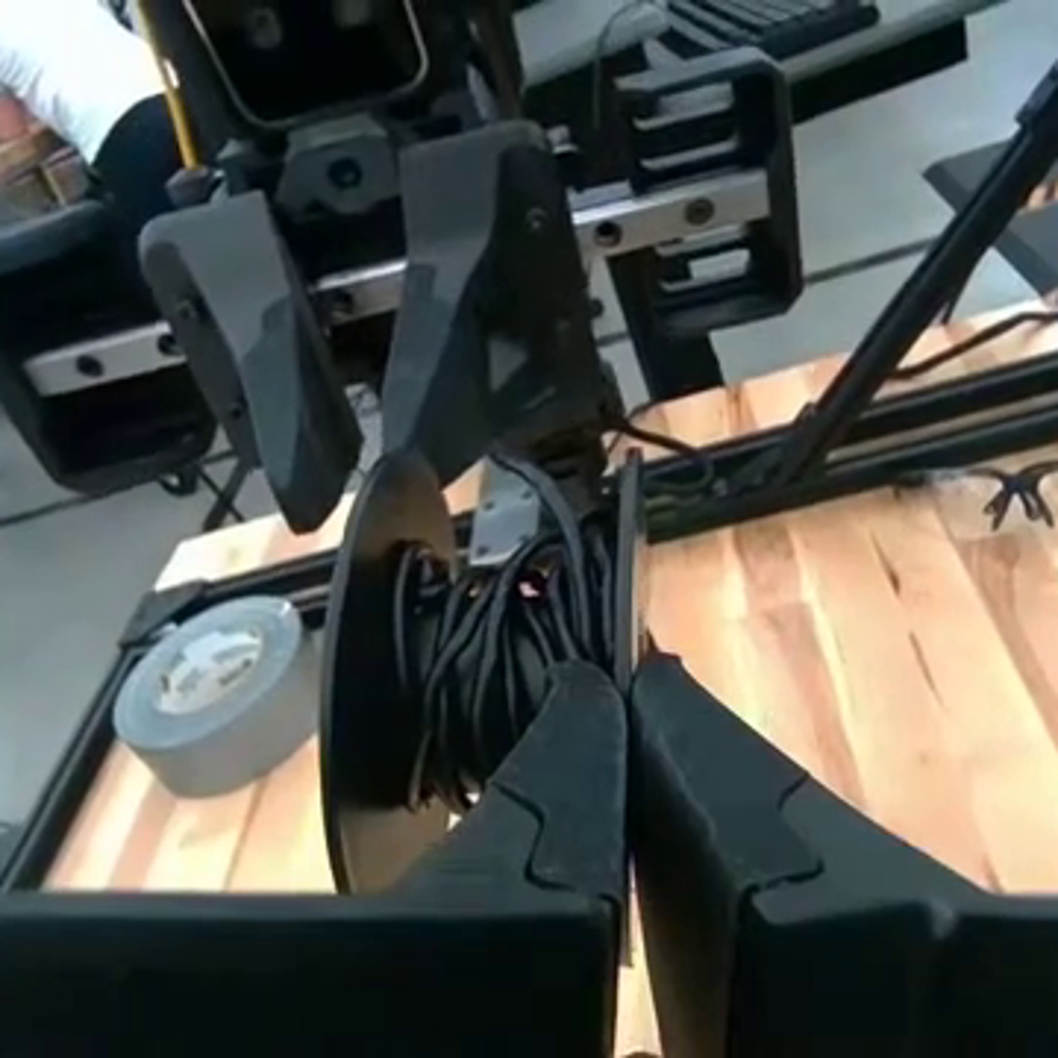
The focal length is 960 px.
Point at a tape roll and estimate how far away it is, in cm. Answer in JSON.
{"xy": [216, 706], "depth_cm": 59.0}
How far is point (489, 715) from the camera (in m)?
0.124
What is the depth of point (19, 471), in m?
3.353
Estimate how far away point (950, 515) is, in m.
0.573
